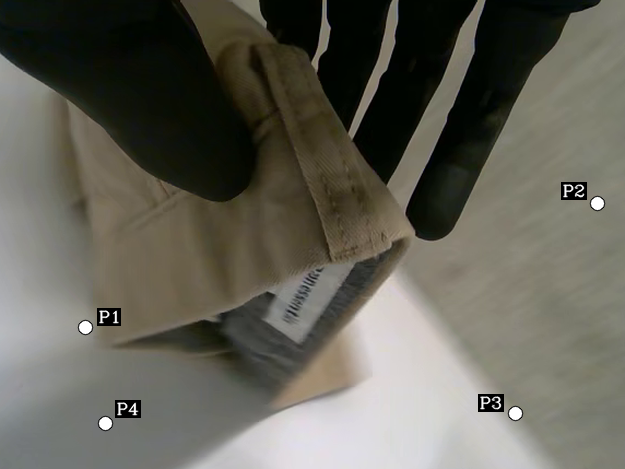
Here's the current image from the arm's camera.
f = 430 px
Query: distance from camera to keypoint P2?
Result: 23.4 inches
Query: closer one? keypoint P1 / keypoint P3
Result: keypoint P1
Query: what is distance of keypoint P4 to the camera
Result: 8.4 inches
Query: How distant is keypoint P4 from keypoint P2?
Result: 25.1 inches
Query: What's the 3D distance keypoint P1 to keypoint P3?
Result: 24.9 inches
